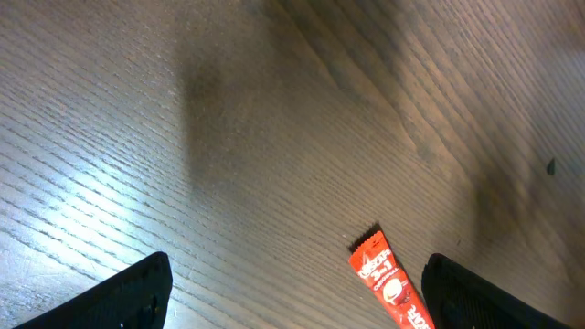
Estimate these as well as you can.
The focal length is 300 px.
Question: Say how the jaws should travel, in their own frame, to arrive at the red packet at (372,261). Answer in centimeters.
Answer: right: 6.2 cm, down: 9.9 cm, forward: 10.6 cm

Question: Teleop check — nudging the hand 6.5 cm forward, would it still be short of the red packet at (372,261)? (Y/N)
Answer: Y

